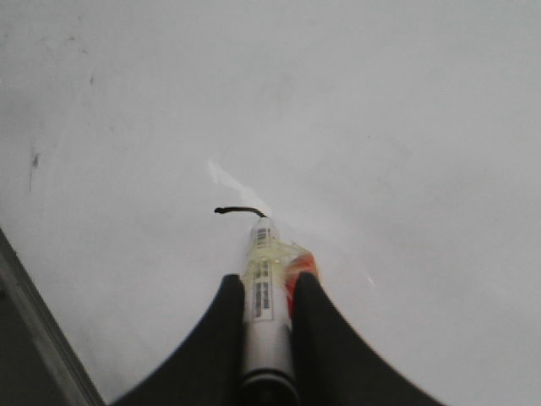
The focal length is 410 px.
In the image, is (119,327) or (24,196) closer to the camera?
(119,327)

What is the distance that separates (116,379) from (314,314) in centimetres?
20.4

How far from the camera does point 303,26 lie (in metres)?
0.246

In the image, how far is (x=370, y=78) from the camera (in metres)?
0.221

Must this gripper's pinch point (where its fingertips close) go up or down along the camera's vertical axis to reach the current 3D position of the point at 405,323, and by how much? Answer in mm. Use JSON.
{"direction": "down", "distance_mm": 28}

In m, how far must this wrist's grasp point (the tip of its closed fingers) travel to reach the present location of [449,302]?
0.105

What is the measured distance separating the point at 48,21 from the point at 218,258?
0.268m

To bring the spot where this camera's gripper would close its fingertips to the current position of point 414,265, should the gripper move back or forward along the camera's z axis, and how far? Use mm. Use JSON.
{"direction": "forward", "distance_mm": 77}

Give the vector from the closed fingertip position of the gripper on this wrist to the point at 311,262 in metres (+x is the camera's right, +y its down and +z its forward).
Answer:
(0.018, 0.003, 0.093)

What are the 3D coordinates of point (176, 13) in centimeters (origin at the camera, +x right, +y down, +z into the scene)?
(-6.8, -12.7, 29.2)

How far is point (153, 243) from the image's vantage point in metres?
0.258

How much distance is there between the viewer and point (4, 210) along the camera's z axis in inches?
12.54

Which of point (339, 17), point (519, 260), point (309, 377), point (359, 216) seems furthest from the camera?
point (339, 17)

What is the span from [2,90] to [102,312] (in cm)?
22.6

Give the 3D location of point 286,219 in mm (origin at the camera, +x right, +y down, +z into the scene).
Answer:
(7, 14, 226)

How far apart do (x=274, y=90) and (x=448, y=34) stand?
0.096 meters

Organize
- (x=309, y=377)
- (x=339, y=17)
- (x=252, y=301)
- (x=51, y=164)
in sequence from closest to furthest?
(x=309, y=377) < (x=252, y=301) < (x=339, y=17) < (x=51, y=164)

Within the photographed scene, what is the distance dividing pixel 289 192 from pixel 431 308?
0.091m

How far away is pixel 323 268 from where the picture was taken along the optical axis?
0.697 ft

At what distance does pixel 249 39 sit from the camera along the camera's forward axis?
0.854 ft

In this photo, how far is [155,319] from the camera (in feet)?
0.806

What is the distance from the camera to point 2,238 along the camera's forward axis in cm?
31.1

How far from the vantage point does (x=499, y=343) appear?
175mm

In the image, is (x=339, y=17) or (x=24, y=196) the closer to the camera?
(x=339, y=17)

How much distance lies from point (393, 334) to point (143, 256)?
154 millimetres

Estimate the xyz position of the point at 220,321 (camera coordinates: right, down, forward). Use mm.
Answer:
(-11, 27, 87)

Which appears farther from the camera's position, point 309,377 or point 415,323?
point 415,323
